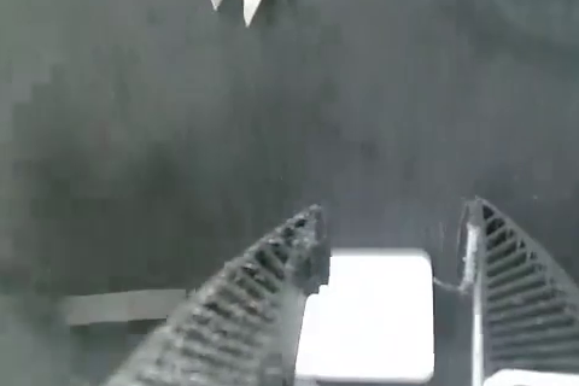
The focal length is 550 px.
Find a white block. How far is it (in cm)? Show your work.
Pixel: (368, 329)
Edge pixels: (364, 249), (364, 381)
Apparent span = 381 - 249 = 132 px
Actual span ≈ 4.1 cm
Distance = focal length * actual span / apparent span = 550 * 4.1 / 132 = 17.1 cm
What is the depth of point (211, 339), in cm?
8.9
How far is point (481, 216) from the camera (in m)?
0.122
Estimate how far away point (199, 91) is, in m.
0.195
